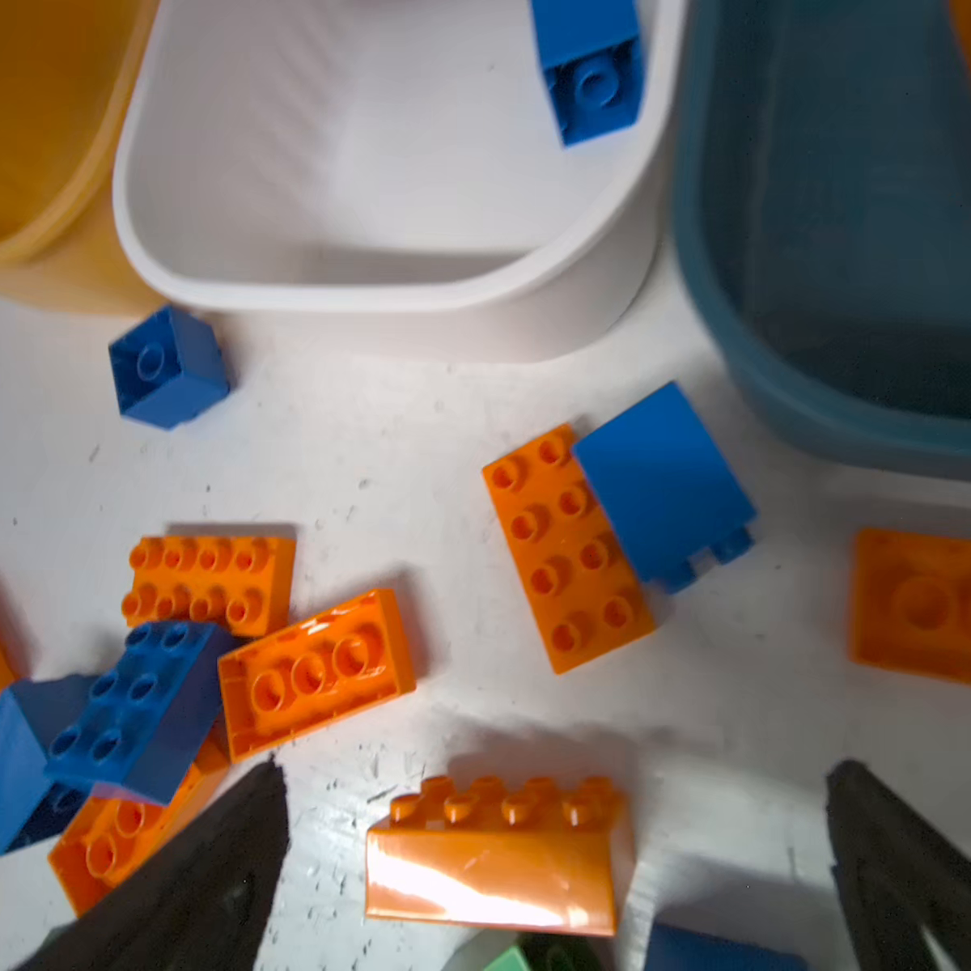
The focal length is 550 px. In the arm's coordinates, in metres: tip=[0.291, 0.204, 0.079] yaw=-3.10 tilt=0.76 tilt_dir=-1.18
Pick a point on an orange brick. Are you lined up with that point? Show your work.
Orange brick: at (499, 858)
Where the gripper would land, going straight down: (625, 719)
Offset right in the image ≈ -0.025 m
Offset up in the image ≈ -0.025 m
Image right, in the arm's axes = (cos(yaw), sin(yaw)) = (cos(-3.10), sin(-3.10)) = (-0.999, -0.042)
Image up, in the arm's axes = (-sin(yaw), cos(yaw)) = (0.042, -0.999)
Move = offset right · image right + offset up · image up = -0.025 · (-0.999, -0.042) + (-0.025) · (0.042, -0.999) = (0.024, 0.026) m
Goal = tip + move = (0.291, 0.204) + (0.024, 0.026) = (0.315, 0.230) m
Distance to move = √(0.024² + 0.026²) = 0.035 m
Lined up (within 0.02 m)? 0.035 ≥ 0.02, so no
